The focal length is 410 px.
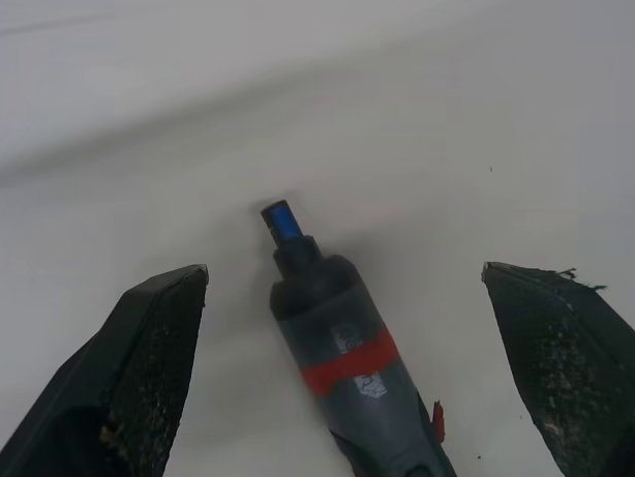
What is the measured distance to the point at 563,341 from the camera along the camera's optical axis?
0.235ft

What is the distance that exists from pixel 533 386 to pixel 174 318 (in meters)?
0.073

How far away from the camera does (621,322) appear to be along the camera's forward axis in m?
0.067

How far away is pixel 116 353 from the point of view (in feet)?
0.204

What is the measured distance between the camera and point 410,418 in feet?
0.468

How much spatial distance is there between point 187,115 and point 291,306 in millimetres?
85

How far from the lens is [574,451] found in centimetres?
7.0

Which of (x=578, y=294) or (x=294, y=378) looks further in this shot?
(x=294, y=378)

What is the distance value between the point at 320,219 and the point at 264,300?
1.54 inches

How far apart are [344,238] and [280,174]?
0.037 m

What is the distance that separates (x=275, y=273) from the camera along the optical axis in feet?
0.522

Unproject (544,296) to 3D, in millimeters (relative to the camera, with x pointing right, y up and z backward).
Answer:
(43, -11, -76)

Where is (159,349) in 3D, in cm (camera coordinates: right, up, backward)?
(-2.8, -2.0, -7.2)

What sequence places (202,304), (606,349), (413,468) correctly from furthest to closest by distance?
(413,468) → (202,304) → (606,349)

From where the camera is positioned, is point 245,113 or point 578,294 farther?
point 245,113

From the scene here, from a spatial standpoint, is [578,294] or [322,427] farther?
[322,427]

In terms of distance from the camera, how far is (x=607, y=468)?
0.206 feet

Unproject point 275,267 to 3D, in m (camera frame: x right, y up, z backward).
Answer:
(-0.016, -0.011, -0.159)

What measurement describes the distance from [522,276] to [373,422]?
81 millimetres

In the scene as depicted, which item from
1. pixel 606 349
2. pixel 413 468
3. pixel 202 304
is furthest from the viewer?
pixel 413 468

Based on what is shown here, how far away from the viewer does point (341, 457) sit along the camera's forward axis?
0.157 m

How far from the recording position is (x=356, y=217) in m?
0.169

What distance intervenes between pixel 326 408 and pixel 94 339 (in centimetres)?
9.9
